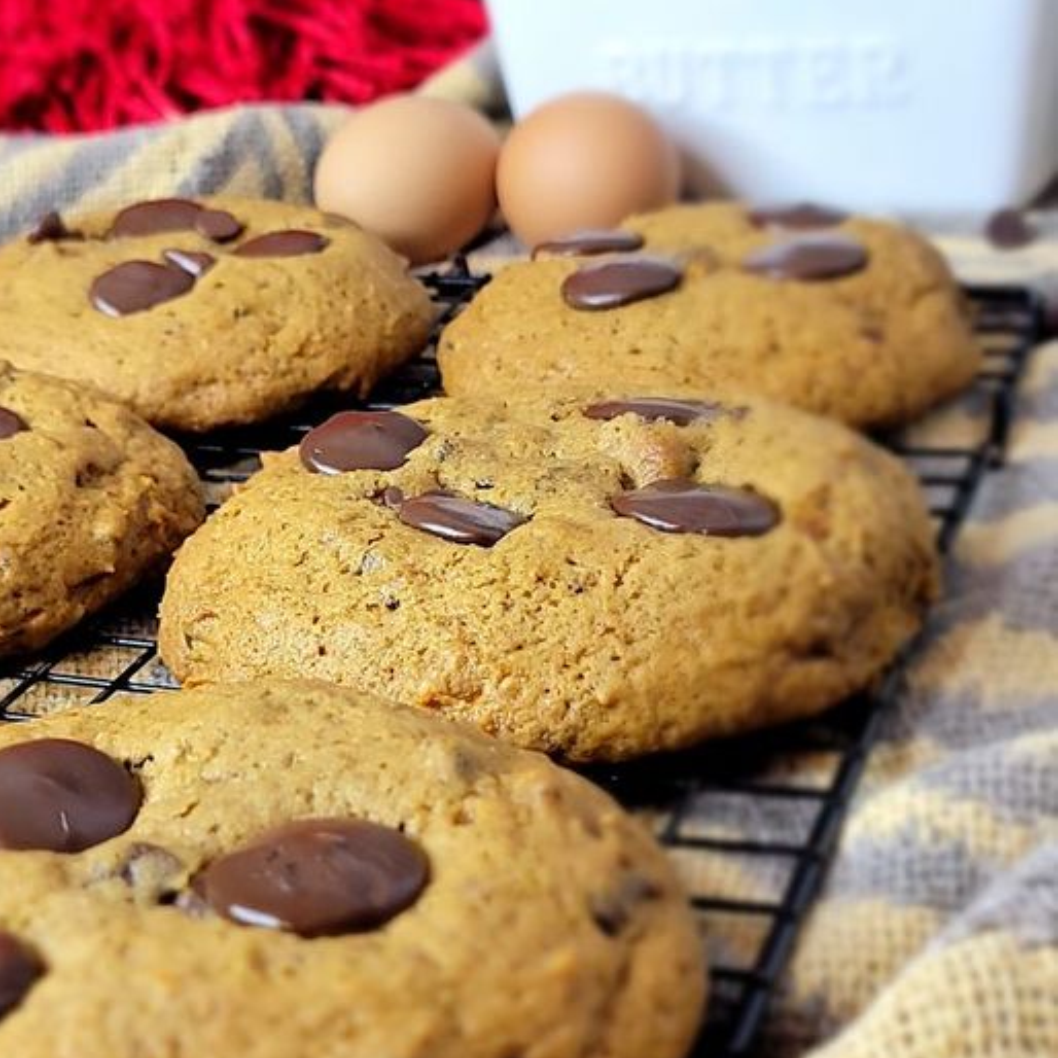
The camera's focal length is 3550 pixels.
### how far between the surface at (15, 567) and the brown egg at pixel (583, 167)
About 0.252 m.

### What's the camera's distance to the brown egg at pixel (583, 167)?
About 0.868 m.

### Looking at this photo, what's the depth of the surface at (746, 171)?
About 0.928 m.

